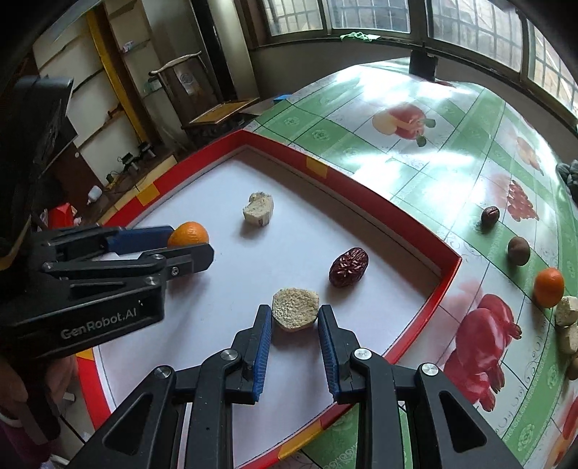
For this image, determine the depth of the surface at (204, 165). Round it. 23 centimeters
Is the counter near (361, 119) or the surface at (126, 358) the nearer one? The surface at (126, 358)
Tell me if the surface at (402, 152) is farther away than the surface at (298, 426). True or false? True
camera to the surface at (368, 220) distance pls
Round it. 17 centimeters
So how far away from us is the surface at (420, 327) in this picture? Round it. 9 centimeters
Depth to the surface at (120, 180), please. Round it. 132 centimeters
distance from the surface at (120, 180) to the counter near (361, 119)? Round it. 187 centimeters
